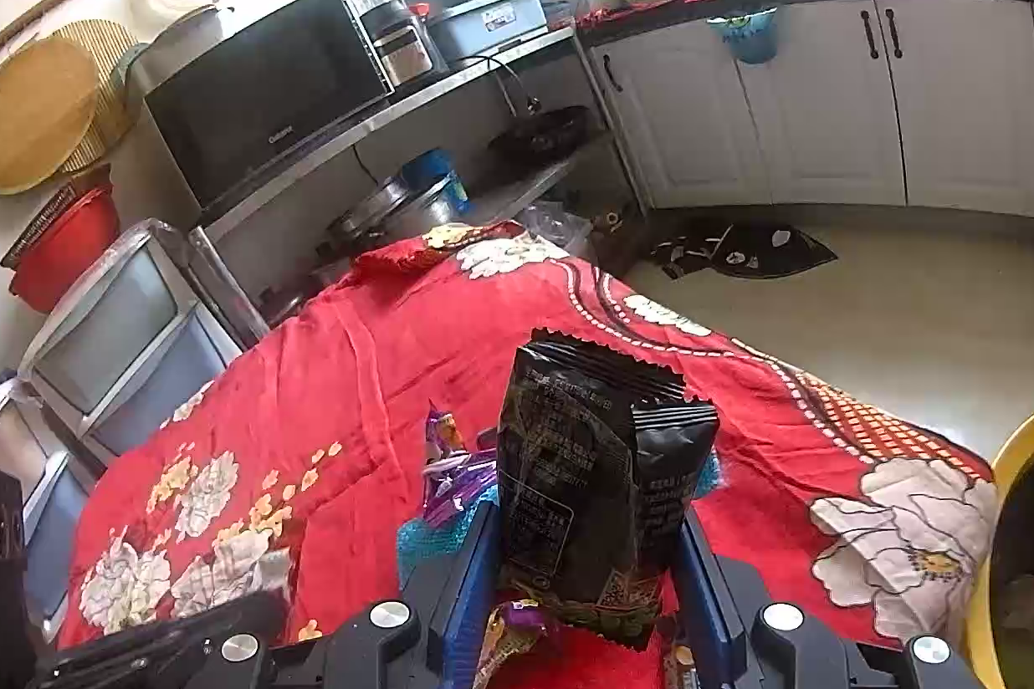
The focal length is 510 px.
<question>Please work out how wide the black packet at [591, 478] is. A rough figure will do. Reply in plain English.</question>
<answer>Measured across, the black packet at [591, 478] comes to 0.04 metres.</answer>
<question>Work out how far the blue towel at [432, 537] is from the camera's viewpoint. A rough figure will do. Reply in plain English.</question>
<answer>From the viewpoint of this photo, the blue towel at [432, 537] is 0.24 metres away.</answer>
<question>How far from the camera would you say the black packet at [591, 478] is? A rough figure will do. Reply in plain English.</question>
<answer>Along the camera's viewing axis, the black packet at [591, 478] is 0.11 metres out.</answer>
